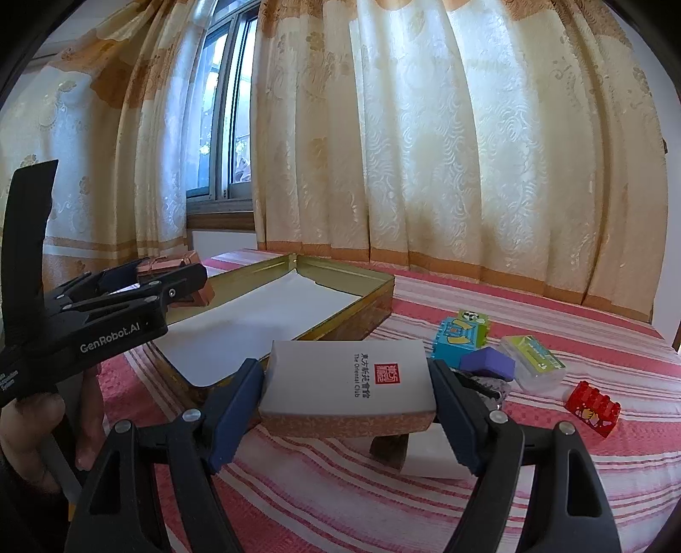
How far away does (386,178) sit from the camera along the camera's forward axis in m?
0.490

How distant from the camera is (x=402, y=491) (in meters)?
0.124

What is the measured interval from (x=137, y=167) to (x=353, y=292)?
113.5cm

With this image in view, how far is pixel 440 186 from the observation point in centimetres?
46.8

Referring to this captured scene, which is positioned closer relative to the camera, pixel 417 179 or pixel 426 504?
pixel 426 504

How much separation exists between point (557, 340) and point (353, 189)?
49.0 centimetres

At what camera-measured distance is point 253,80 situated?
0.516 m

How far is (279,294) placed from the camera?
0.388 metres

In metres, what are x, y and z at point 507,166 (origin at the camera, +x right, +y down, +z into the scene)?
(0.318, -0.245, 0.393)

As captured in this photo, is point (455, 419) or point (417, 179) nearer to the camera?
point (455, 419)

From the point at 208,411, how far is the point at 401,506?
12.5cm

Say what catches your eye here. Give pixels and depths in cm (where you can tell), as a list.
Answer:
- blue-green toy block [462, 332]: 25.2 cm
- tin [375, 293]: 29.7 cm
- green label [534, 357]: 20.9 cm
- purple block [487, 362]: 18.4 cm
- red brick [592, 409]
- copper box [170, 267]

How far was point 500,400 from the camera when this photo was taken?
16.3 cm

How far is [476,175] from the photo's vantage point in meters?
0.419

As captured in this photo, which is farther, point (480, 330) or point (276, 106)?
point (276, 106)

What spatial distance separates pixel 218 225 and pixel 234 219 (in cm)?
9.5

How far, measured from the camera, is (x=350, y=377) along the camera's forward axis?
0.110 meters

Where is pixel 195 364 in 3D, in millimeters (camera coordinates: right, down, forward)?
(-148, 71, 223)
